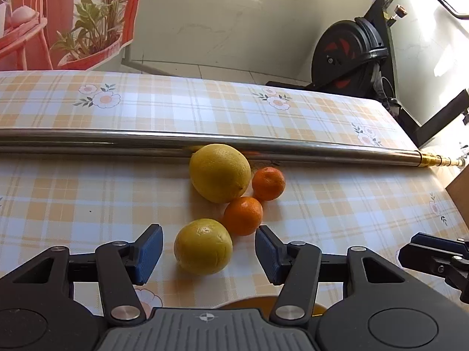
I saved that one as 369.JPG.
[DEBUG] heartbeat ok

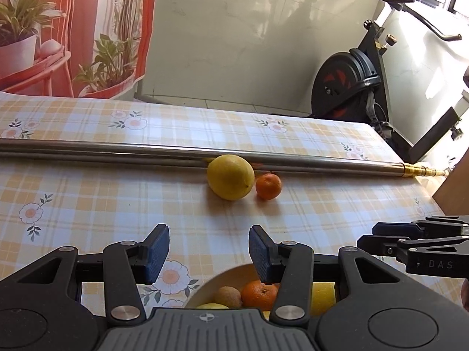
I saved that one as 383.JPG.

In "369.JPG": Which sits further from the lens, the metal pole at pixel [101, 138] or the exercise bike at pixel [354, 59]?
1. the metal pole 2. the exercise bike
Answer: 2.
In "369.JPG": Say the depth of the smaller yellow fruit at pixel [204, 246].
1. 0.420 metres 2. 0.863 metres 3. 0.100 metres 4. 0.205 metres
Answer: 4.
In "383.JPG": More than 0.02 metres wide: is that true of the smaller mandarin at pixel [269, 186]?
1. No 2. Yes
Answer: 2.
